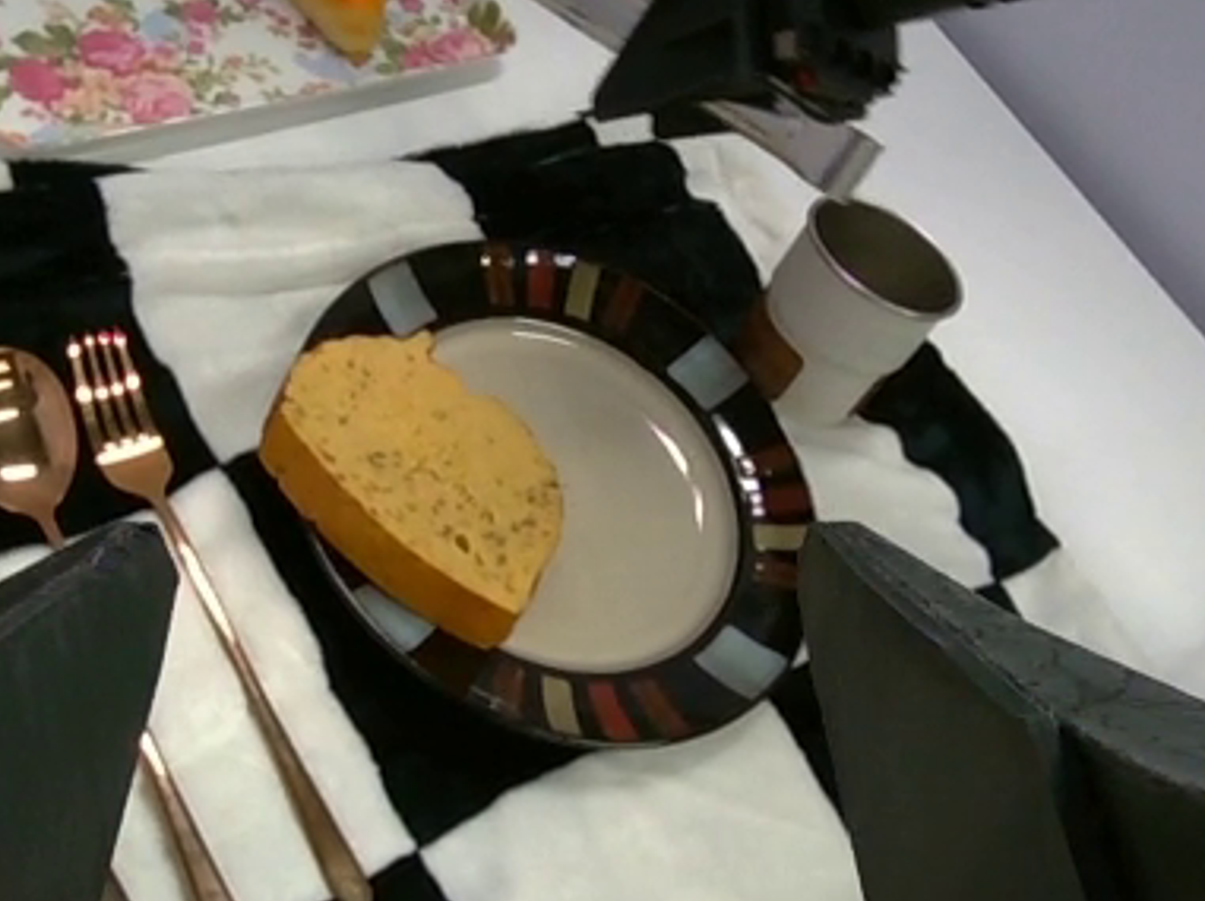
Toward which side of the image, left or right, must the slice move to be horizontally centred? right
Looking at the gripper camera image, is the slice wider than 0.07 metres? yes
